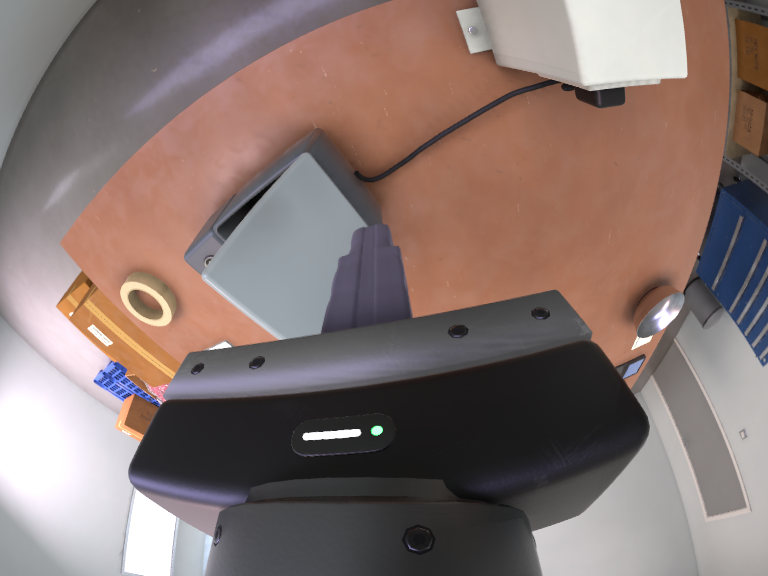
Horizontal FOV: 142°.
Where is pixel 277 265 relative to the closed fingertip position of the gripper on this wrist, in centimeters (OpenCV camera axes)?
(-6.8, 1.1, 2.2)

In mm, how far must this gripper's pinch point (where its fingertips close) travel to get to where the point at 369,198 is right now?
172

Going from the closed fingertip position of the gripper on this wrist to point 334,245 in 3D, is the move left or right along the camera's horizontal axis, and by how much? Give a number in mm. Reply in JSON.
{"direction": "left", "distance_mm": 34}

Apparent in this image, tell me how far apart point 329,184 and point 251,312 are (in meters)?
0.119

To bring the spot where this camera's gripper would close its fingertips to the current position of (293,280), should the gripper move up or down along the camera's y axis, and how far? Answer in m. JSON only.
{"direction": "down", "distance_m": 0.021}

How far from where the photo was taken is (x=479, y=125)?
1.007ft

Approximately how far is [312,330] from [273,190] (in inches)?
4.19

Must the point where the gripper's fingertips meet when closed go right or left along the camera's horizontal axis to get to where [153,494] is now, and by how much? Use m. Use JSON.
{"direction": "left", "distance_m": 0.045}

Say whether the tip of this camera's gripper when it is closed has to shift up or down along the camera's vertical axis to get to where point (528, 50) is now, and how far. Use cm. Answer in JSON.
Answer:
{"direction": "up", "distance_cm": 16.6}

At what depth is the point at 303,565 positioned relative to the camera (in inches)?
0.98

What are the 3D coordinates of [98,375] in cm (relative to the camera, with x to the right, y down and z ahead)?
(-254.4, 78.0, 185.7)

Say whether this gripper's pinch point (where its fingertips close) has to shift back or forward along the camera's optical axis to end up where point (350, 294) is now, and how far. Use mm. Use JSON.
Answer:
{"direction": "back", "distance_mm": 70}

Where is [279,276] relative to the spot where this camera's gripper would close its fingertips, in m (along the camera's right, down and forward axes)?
(-0.067, 0.018, 0.023)

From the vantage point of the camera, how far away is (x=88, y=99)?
2.248 feet

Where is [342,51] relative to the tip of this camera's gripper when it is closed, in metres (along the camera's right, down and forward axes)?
(-0.036, -0.211, 0.063)

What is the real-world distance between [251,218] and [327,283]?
0.078 m

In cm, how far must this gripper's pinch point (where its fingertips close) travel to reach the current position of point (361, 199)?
14.2

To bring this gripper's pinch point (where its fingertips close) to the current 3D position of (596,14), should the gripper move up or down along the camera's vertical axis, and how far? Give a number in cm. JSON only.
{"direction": "up", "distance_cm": 14.2}

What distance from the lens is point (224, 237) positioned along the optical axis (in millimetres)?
283

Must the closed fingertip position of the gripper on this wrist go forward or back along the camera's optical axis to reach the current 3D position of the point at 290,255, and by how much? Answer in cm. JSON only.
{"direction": "forward", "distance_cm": 3.0}
